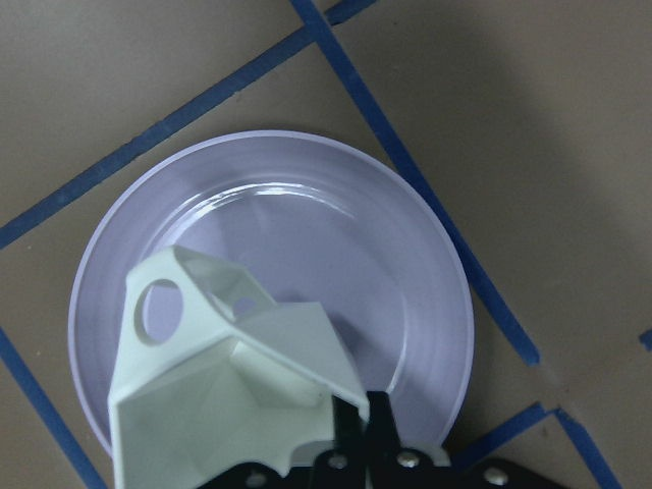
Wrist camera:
Operator: I need to know: is the plate seen at 337,234 over 4.6 in from the camera?
Robot: yes
Operator: I need to know: is the spot at 302,365 over 3 in from the camera?
Robot: yes
Operator: I need to know: is the cup seen at 224,377 over 4 in from the camera?
Robot: yes
Operator: I need to know: is the spot at 295,252 over 20 in from the camera?
Robot: no
Operator: I need to know: is the spot at 156,29 over 6 in from the camera?
Robot: yes
Operator: I need to know: is the spot at 587,165 over 4 in from the camera?
Robot: yes
